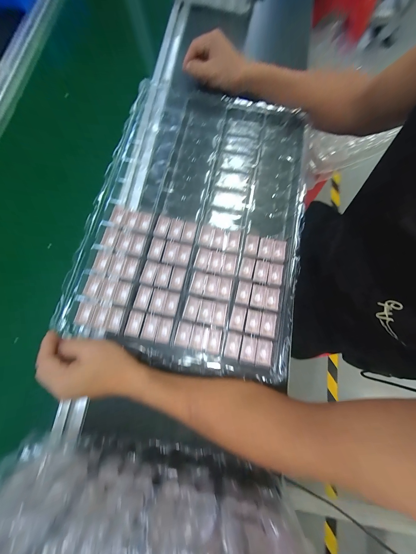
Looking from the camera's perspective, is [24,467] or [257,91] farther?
[257,91]

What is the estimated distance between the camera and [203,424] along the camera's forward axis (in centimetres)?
23.4

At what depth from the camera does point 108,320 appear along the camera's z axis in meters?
0.300

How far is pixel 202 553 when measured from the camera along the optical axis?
17.5 centimetres

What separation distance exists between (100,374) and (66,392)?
42 mm

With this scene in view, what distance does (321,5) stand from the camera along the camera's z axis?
891 millimetres

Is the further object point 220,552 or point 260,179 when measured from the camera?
point 260,179

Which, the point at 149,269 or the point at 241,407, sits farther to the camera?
the point at 149,269

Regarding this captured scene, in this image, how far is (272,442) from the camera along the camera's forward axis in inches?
8.40

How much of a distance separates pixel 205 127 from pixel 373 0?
1480 mm

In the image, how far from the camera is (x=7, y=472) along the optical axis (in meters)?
0.207

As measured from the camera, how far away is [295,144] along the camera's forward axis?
38.5cm

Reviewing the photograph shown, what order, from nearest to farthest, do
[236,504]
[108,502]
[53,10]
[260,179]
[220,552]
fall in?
[220,552] < [108,502] < [236,504] < [260,179] < [53,10]

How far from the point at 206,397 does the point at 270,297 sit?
0.177 meters

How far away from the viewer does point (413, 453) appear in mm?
158

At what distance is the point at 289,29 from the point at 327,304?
893 millimetres

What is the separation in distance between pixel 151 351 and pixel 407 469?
282 millimetres

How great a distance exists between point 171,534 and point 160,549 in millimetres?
15

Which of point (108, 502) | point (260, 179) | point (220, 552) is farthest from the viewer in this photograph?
point (260, 179)

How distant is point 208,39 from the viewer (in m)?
0.348

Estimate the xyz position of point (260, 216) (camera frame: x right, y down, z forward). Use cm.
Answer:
(9.8, -11.4, 36.0)

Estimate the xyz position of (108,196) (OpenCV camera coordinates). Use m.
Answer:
(-0.169, -0.137, 0.326)

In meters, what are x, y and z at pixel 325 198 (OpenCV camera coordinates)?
(0.708, -0.472, 1.154)
